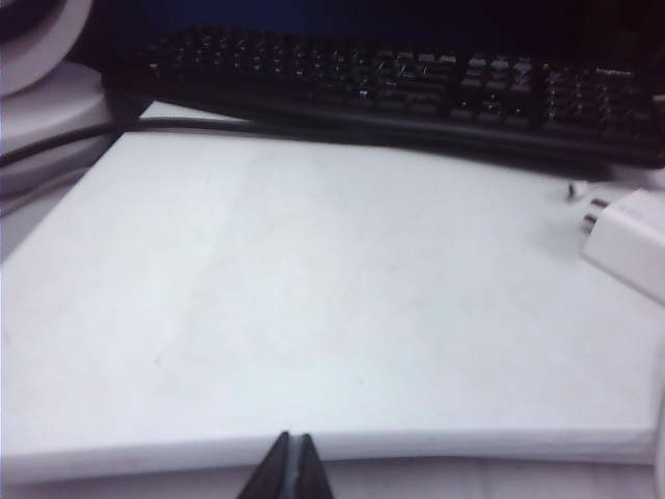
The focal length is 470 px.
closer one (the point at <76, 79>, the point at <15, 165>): the point at <15, 165>
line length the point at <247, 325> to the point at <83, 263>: 9.2 cm
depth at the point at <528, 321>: 21.6 cm
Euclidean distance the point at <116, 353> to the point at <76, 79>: 33.9 cm
